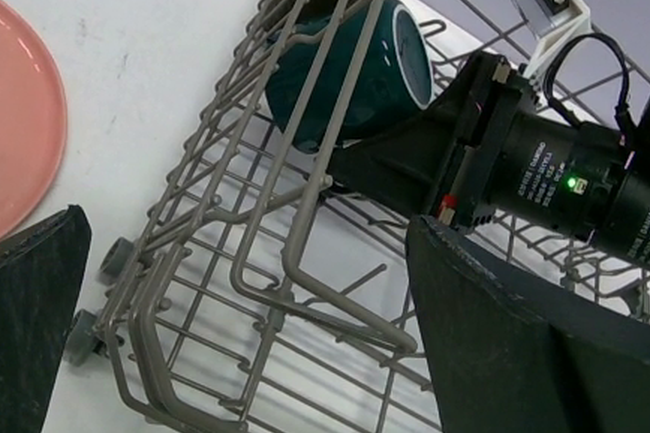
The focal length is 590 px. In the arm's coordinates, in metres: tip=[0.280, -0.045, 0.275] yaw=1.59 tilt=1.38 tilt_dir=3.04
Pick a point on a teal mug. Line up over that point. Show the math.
Teal mug: at (396, 83)
Spot straight below the gripper: (24, 348)
Offset right in the picture ≈ 0.143 m
Offset up in the picture ≈ 0.139 m
Picture right, in the arm's axes = (cos(yaw), sin(yaw)) = (cos(1.59), sin(1.59)) = (-0.019, 1.000)
Picture up, in the arm's axes = (-sin(yaw), cos(yaw)) = (-1.000, -0.019)
Move = offset right × picture right + offset up × picture up = 0.143 × (-0.019, 1.000) + 0.139 × (-1.000, -0.019) = (-0.142, 0.140) m
Goal = tip + move = (0.280, -0.045) + (-0.142, 0.140) = (0.138, 0.095) m
Length of the move = √((-0.142)² + 0.140²) = 0.199 m
Lined up to begin with (within 0.02 m)? 0.199 ≥ 0.02, so no
